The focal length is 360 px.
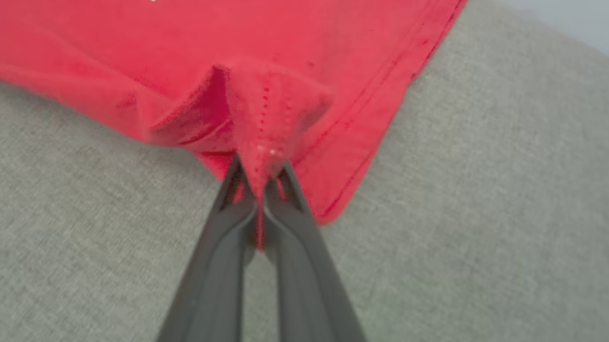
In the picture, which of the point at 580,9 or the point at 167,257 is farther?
the point at 580,9

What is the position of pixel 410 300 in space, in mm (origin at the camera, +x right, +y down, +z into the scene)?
(43, 53, 161)

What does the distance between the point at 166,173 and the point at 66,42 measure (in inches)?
3.57

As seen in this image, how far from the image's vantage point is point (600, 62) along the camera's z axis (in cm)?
26.7

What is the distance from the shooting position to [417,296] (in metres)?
0.16

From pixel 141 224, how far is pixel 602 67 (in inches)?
12.23

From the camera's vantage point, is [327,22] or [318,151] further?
[327,22]

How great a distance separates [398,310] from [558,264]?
84mm

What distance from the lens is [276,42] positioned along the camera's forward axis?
0.19m

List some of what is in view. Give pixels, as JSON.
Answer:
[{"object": "red hem", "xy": [272, 111]}]

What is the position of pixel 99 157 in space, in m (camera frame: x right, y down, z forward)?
(-0.091, -0.006, 0.151)

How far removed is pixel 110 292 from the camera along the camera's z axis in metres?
0.14

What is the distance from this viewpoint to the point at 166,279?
0.14 meters

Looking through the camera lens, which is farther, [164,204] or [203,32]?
[203,32]

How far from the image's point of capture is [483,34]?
0.24m

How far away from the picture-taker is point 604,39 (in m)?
0.40

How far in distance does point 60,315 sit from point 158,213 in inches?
2.03

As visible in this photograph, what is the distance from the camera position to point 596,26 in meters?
0.39
